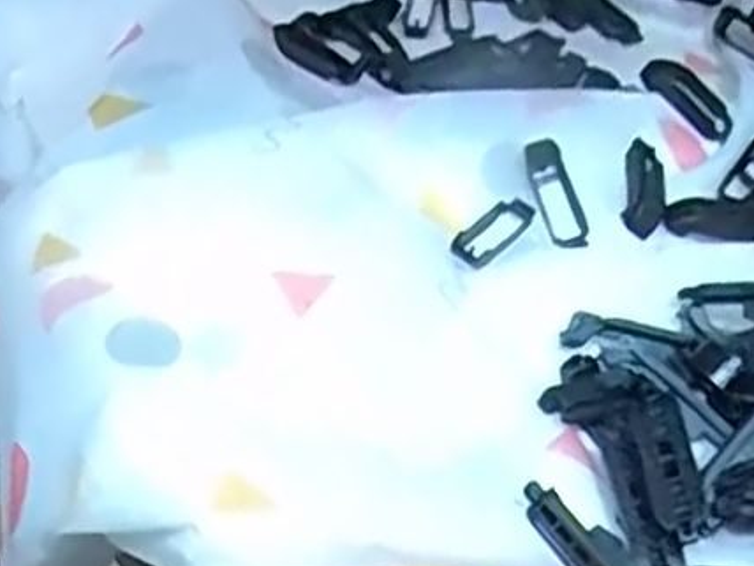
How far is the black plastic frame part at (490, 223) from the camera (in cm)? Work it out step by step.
Edges: (461, 259), (527, 204)
True size ≈ 4.0 cm
Apparent size = √((527 − 461)² + (259 − 204)²) = 86 px
Focal length ≈ 1100 px
Distance = focal length × true size ÷ apparent size = 1100 × 4.0 ÷ 86 = 51.2 cm
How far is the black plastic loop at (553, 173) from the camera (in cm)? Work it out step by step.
Edges: (534, 141), (575, 247)
True size ≈ 5.3 cm
Apparent size = √((575 − 534)² + (247 − 141)²) = 114 px
Distance = focal length × true size ÷ apparent size = 1100 × 5.3 ÷ 114 = 51.1 cm
